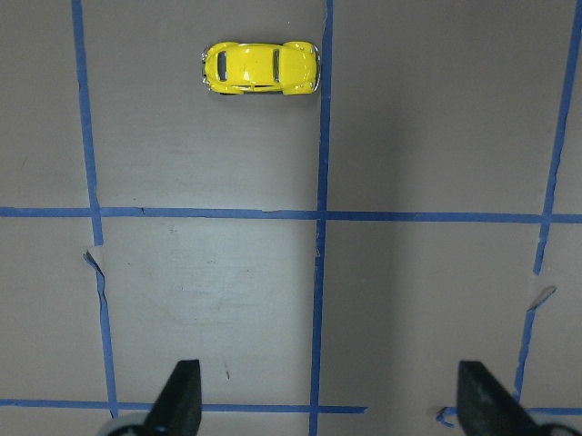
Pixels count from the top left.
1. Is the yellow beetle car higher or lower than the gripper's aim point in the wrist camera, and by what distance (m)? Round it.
up: 0.17 meters
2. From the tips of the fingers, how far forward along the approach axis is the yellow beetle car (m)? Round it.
around 0.24 meters
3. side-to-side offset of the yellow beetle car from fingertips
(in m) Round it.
left: 0.07 meters
